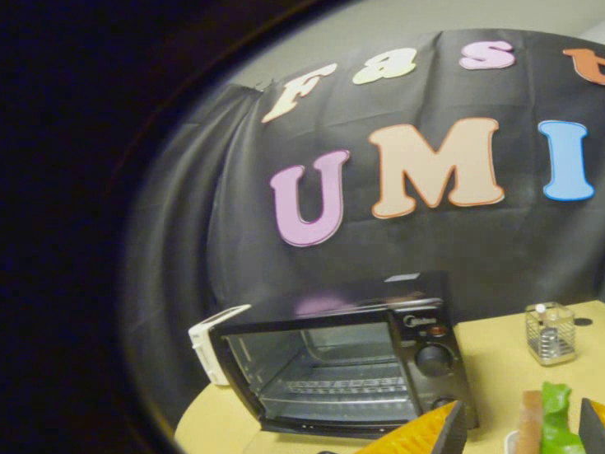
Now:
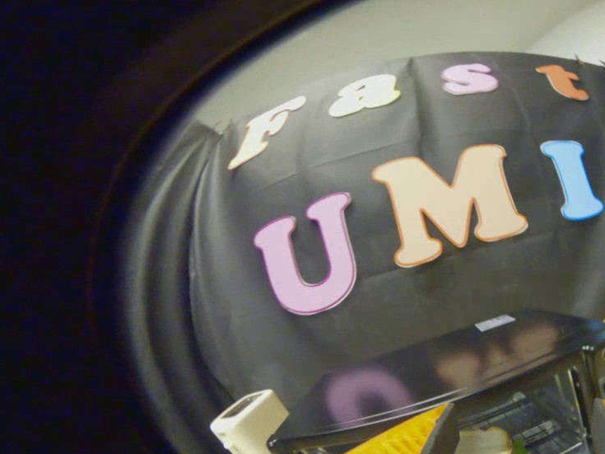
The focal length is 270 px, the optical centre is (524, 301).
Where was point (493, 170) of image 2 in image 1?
[481, 141]
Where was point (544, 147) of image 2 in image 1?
[542, 125]
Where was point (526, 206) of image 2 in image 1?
[508, 179]
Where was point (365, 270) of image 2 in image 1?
[350, 216]
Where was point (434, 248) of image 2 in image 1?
[408, 205]
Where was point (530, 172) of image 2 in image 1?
[520, 148]
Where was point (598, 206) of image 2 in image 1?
[588, 191]
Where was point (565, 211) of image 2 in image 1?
[547, 190]
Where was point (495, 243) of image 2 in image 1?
[468, 209]
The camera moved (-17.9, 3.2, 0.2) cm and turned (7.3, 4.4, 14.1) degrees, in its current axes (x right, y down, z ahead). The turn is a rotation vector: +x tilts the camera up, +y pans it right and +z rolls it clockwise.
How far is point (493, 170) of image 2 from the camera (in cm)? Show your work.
Same point in image 1: (481, 141)
Lens distortion: too large to triangulate
Depth ≈ 64.2 cm
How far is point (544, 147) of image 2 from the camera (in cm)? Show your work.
Same point in image 1: (542, 125)
Lens distortion: too large to triangulate
Depth ≈ 68.9 cm
